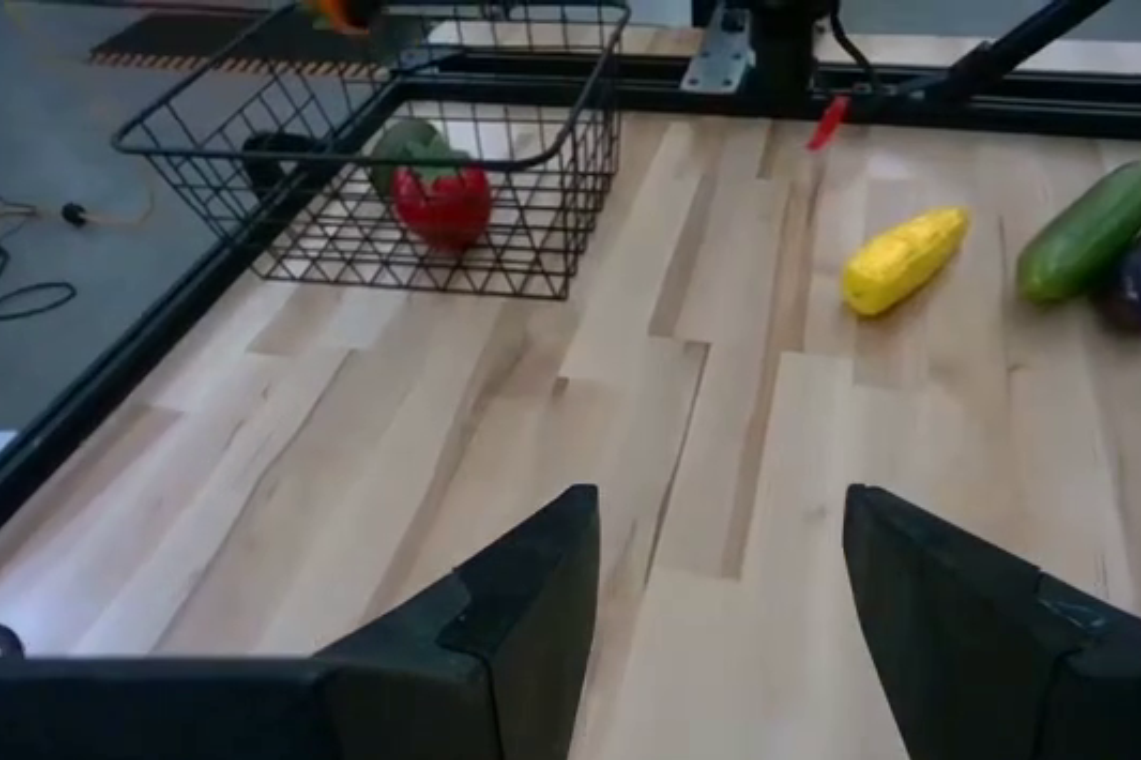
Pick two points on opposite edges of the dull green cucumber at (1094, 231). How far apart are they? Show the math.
Actual span ≈ 4.6 cm
Edges: (1068, 205), (1121, 258)
Span in pixels = √((1121 - 1068)² + (258 - 205)²) = 75 px
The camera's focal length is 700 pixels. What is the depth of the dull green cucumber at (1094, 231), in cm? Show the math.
Distance = focal length × actual span / span in pixels = 700 × 4.6 / 75 = 42.9 cm
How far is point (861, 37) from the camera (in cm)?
68.4
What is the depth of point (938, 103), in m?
0.575
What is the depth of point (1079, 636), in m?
0.061
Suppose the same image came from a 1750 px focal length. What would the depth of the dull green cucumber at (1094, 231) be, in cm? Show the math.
Distance = focal length × actual span / span in pixels = 1750 × 4.6 / 75 = 107.3 cm
